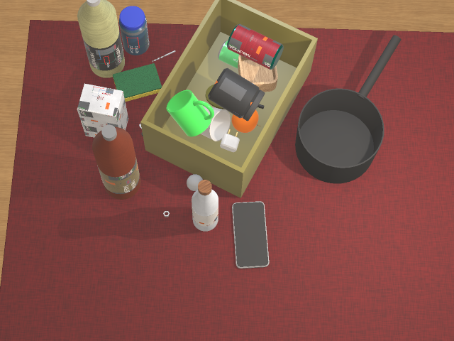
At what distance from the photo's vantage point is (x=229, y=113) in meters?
2.293

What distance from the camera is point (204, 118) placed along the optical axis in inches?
83.92

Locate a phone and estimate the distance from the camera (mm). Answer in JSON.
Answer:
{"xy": [250, 234], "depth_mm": 2180}

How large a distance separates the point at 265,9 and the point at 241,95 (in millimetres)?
1370

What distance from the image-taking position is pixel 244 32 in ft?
7.198

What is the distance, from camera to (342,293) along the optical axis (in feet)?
7.031

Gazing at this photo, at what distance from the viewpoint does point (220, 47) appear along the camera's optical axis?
7.552 ft

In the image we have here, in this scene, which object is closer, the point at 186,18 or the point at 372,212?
the point at 372,212

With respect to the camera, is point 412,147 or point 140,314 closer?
point 140,314

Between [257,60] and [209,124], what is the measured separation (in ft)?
0.628

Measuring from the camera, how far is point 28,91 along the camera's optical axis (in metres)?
2.307

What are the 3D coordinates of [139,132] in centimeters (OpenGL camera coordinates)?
(-21.3, 9.2, -227.5)

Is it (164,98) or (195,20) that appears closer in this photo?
(164,98)

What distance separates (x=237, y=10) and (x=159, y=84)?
26.3cm

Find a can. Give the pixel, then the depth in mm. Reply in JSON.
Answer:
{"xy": [255, 46], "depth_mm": 2185}

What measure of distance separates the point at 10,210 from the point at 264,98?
66.9 cm

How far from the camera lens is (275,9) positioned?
3424mm

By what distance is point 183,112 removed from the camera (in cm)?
210.1

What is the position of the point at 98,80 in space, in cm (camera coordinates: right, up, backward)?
(-32.0, 22.3, -232.1)
